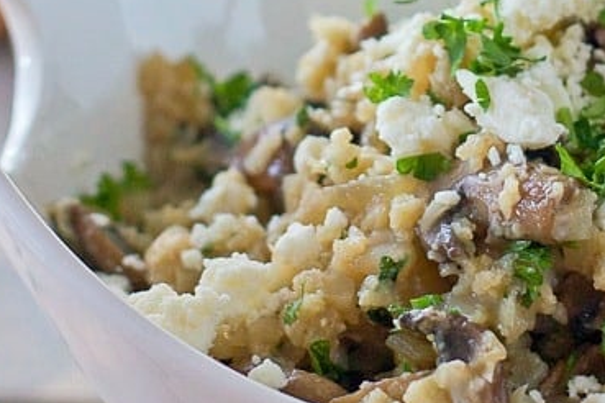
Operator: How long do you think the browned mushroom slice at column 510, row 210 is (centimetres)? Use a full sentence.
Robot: The longest measurement of the browned mushroom slice at column 510, row 210 is around 3.4 cm.
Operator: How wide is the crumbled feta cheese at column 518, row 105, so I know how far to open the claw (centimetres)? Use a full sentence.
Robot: The real width of the crumbled feta cheese at column 518, row 105 is roughly 1.6 cm.
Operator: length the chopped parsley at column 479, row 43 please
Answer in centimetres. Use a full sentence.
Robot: The length of the chopped parsley at column 479, row 43 is about 2.3 cm.
